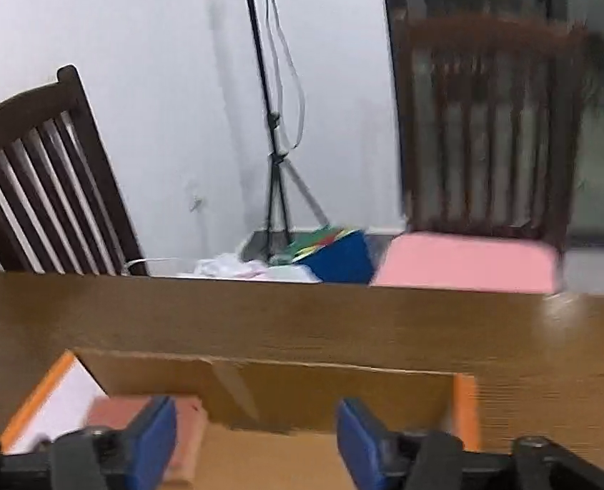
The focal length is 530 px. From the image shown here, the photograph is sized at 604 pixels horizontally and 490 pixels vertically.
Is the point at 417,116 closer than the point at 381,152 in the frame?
Yes

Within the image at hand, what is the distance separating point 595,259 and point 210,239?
146.2 cm

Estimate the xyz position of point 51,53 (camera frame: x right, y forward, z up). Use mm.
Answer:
(-523, 989, 419)

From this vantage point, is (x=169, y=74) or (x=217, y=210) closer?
(x=169, y=74)

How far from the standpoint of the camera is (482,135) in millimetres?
1086

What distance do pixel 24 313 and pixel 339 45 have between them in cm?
141.0

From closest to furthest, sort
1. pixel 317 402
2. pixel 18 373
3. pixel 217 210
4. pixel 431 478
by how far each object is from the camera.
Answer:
pixel 431 478 < pixel 317 402 < pixel 18 373 < pixel 217 210

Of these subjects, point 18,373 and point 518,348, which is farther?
point 18,373

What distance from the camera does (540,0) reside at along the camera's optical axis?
155.7 cm

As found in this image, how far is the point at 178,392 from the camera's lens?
418 millimetres

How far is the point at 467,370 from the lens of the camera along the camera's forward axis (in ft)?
1.463

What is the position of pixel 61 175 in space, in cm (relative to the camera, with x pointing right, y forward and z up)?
(-47.4, 97.3, 14.5)

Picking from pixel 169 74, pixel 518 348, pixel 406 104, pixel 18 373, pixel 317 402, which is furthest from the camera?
pixel 169 74

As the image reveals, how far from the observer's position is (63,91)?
980 mm

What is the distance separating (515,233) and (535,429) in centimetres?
87.4

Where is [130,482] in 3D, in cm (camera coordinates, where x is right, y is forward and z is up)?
(-3.1, 8.7, -4.3)

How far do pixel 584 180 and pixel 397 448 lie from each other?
2.109 m

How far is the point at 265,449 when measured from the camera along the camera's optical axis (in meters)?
0.393

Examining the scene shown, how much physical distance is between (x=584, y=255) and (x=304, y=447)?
187.3 cm

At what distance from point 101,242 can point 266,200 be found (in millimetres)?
1014

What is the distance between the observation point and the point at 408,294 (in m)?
0.552

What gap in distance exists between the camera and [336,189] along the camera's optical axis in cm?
196.4

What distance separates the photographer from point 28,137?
2.887ft
